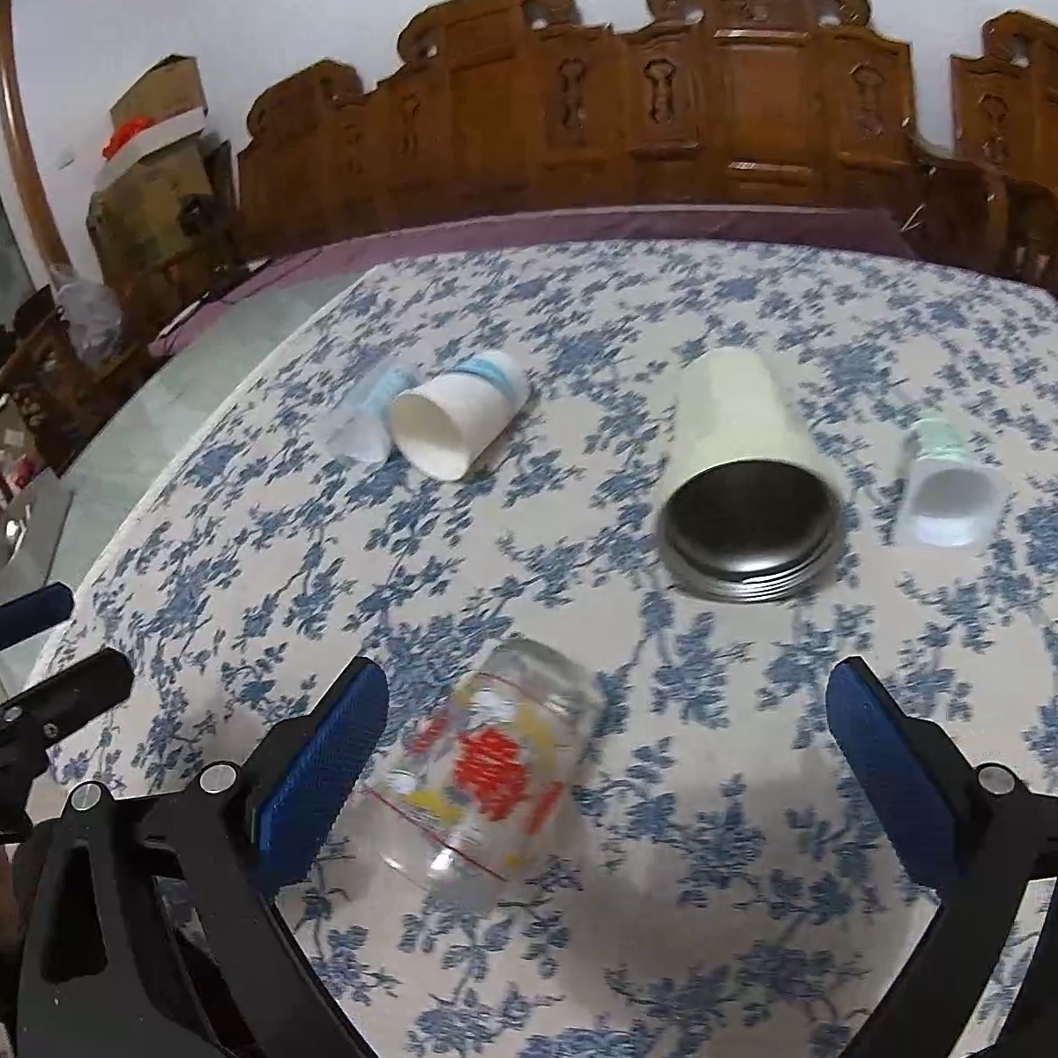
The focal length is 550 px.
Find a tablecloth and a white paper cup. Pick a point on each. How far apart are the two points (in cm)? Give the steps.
Tablecloth: pixel (1052, 713), depth ≈ 19.3 cm
White paper cup: pixel (457, 427), depth ≈ 32.8 cm
Offset across the image ≈ 35.7 cm
Depth offset = 32.8 − 19.3 = 13.5 cm
Distance = √(offset across the image² + depth offset²) = √(35.7² + 13.5²) = 38.2 cm
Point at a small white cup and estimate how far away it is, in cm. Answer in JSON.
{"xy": [946, 488], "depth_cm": 25.3}
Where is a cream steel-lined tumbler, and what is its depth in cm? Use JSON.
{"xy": [743, 484], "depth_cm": 27.6}
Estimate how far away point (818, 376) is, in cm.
40.0
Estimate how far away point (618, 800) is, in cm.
21.1
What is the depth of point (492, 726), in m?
0.18
